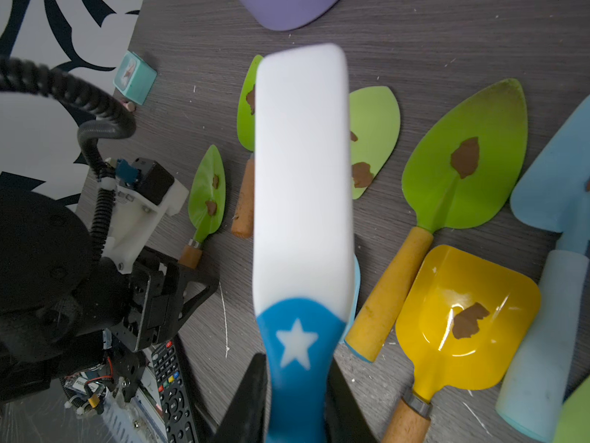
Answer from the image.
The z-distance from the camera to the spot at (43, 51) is 43.2 centimetres.
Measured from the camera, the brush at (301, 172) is 6.8 centimetres away.
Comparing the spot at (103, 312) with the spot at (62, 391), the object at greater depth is the spot at (62, 391).
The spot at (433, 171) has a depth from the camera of 19.4 centimetres.
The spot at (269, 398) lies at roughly 12.5 centimetres from the camera.
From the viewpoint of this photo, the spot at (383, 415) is 19.5 centimetres away.
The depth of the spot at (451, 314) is 17.5 centimetres.
